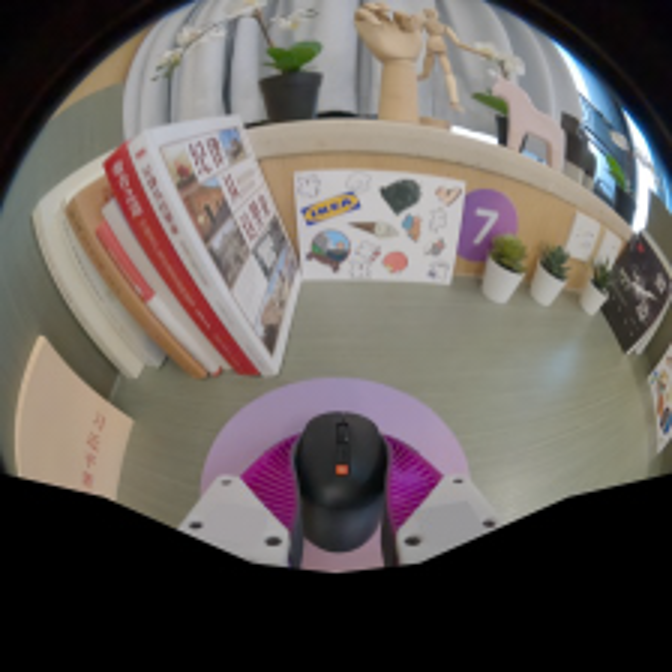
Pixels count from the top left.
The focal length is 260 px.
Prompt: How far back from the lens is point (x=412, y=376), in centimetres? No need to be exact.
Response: It's 26 centimetres away.

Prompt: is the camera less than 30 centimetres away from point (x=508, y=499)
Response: Yes

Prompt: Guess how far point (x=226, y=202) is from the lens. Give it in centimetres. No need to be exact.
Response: 19 centimetres, roughly.

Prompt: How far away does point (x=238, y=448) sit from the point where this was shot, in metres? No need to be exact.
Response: Somewhere near 0.21 metres.

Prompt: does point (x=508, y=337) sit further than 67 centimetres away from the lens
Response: No

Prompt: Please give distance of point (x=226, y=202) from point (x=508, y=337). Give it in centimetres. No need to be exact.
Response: That's roughly 35 centimetres.

